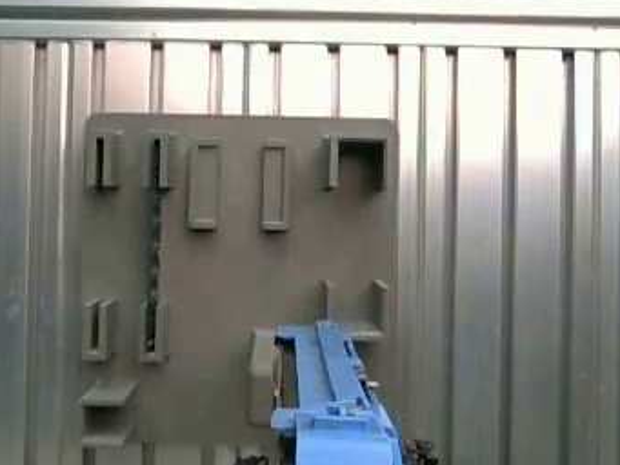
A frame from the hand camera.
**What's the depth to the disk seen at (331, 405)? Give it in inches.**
Approximately 6.3 in

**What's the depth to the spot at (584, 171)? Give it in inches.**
Approximately 19.1 in

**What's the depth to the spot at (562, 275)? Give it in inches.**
Approximately 19.2 in

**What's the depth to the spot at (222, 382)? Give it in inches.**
Approximately 18.8 in

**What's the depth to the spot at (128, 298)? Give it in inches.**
Approximately 18.5 in

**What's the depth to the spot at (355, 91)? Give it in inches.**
Approximately 18.9 in

